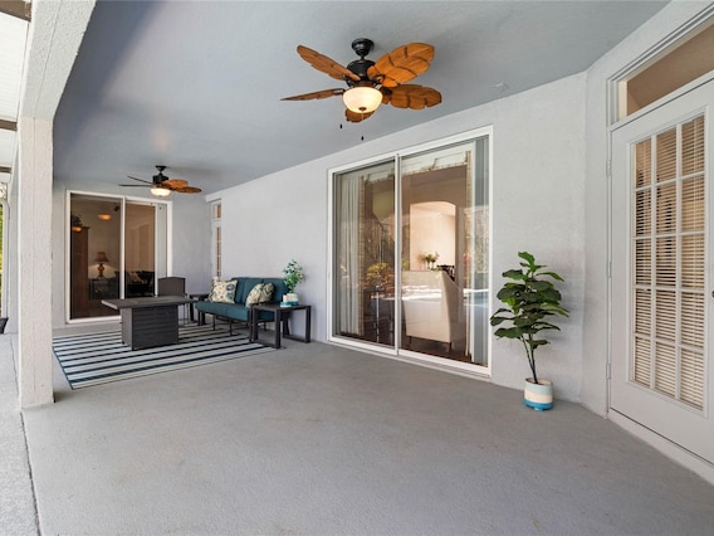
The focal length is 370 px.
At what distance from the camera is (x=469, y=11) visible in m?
2.35

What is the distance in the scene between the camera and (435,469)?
210 cm

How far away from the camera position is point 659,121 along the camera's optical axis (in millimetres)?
2460

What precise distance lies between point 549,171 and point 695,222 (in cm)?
123

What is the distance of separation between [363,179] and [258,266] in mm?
2764

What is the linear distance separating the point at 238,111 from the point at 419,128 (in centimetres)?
199

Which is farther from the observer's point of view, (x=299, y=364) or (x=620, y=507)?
(x=299, y=364)

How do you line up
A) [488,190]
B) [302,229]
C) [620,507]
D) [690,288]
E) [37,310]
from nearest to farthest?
[620,507] < [690,288] < [37,310] < [488,190] < [302,229]

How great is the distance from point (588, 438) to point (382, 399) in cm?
148

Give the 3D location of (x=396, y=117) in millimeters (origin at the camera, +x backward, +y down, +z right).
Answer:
(-4018, -1608, 419)

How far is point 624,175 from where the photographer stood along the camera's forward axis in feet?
9.06

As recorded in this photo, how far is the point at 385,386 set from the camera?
11.6 ft

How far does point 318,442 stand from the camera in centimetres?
241

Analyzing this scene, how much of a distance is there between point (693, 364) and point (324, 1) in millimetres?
3045

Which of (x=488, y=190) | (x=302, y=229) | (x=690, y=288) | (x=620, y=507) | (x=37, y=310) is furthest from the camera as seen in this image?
(x=302, y=229)

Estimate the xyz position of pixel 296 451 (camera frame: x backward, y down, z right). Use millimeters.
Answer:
(-2291, 1126, -378)

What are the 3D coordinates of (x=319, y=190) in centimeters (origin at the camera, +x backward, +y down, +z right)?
(-556, -115, -56)

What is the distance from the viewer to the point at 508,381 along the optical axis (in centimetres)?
353

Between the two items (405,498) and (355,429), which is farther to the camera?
(355,429)

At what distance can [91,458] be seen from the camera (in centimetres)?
216

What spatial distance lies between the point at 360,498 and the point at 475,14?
2.87 meters

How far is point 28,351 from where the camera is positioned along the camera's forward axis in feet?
9.61

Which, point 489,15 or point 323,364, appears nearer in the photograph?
point 489,15
